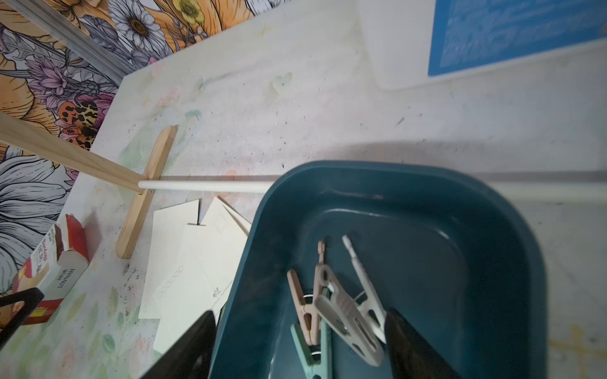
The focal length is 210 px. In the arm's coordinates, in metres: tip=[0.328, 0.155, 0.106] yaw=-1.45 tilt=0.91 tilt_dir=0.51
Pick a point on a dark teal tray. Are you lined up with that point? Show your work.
Dark teal tray: pixel (445, 245)
Going straight down, the gripper lands at: (342, 305)
Gap right in the picture ~ 0.074 m
Gap up in the picture ~ 0.039 m
Picture right, in the arm's axes = (cos(yaw), sin(yaw)) = (cos(-1.45), sin(-1.45)) = (0.121, -0.993)
Picture up, in the arm's axes = (-sin(yaw), cos(yaw)) = (0.993, 0.121)
Move = gap right * picture right + gap up * picture up = 0.074 * (0.121, -0.993) + 0.039 * (0.993, 0.121) = (0.048, -0.069) m
Target = tip + move = (0.328, 0.155) + (0.048, -0.069) = (0.376, 0.086) m
Distance to move = sqrt(0.048**2 + (-0.069)**2) = 0.084 m
Lined up (within 0.02 m)? 0.084 >= 0.02, so no
